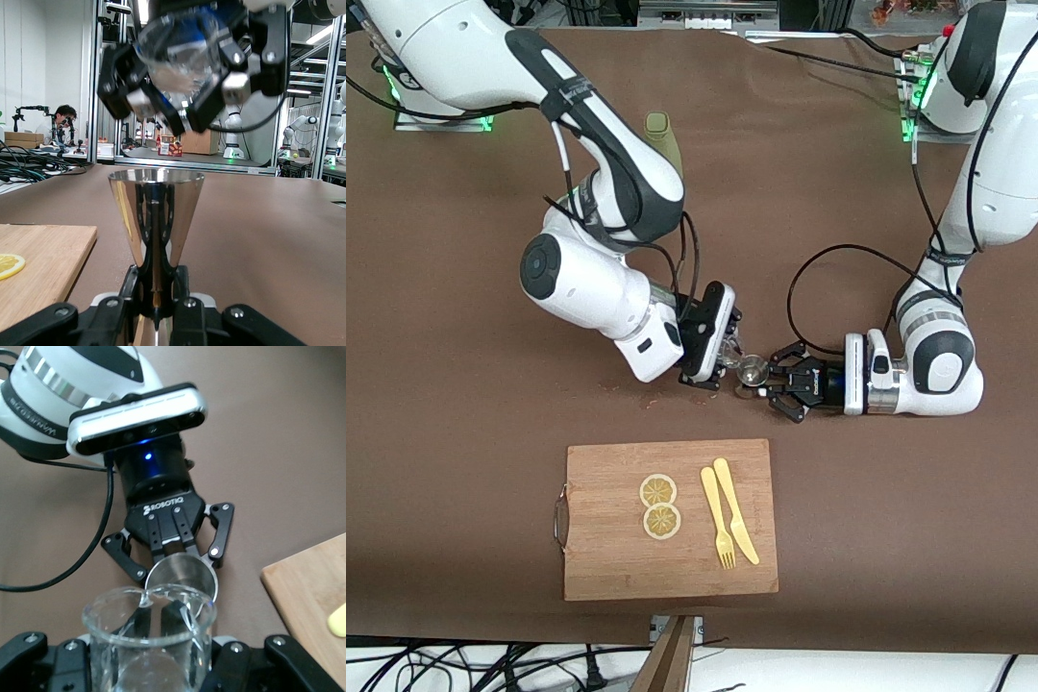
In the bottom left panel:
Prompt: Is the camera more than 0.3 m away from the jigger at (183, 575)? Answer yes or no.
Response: no

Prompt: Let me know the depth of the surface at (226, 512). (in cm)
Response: 21.6

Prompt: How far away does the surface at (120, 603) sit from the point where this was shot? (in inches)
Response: 5.6

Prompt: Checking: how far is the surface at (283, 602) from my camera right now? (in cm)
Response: 28.8

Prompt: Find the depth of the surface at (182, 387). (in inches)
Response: 6.2

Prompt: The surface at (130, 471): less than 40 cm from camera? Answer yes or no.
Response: yes

